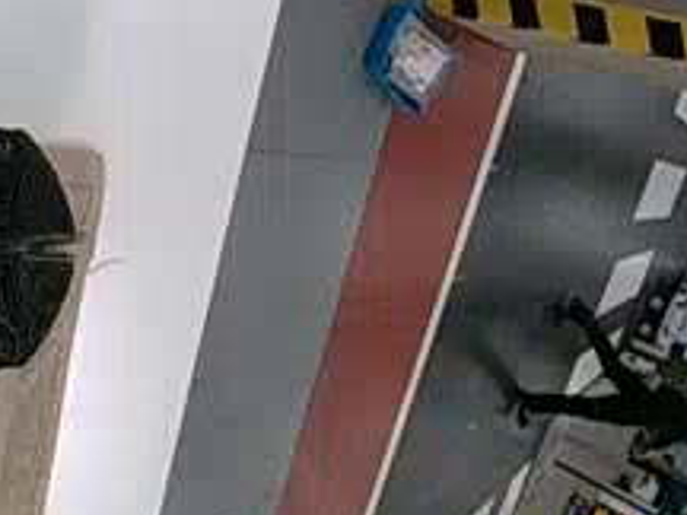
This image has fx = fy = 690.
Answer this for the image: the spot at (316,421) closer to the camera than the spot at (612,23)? no
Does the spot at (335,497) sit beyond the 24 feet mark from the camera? no
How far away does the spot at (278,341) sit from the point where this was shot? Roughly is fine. Maybe 7 feet.
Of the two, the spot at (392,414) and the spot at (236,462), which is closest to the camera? Closer: the spot at (236,462)
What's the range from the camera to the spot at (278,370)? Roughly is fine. 7 feet or so.
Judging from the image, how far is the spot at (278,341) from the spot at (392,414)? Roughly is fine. That's roughly 4 feet.
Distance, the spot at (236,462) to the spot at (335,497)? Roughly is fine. Straight line: 3 feet.
